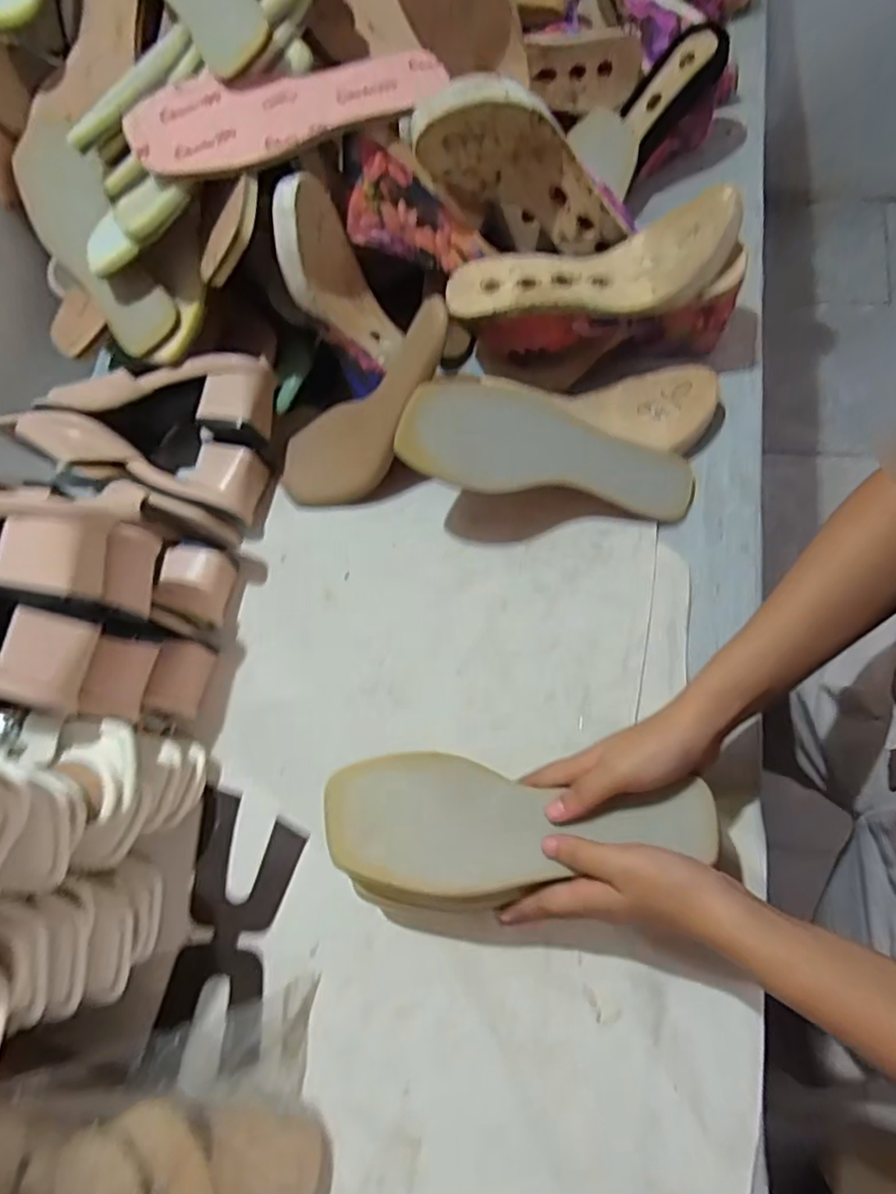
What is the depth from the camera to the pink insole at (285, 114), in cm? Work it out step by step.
Edge pixels: (125, 116), (450, 79)
Real size across the view ≈ 24.9 cm
Size in the image = √((450 − 125)² + (116 − 79)²) = 327 px
Focal length ≈ 650 px
Distance = focal length × real size ÷ size in the image = 650 × 24.9 ÷ 327 = 49.5 cm
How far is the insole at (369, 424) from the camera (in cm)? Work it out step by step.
Edge pixels: (449, 321), (285, 492)
Real size across the view ≈ 20.6 cm
Size in the image = √((449 − 285)² + (492 − 321)²) = 237 px
Distance = focal length × real size ÷ size in the image = 650 × 20.6 ÷ 237 = 56.5 cm
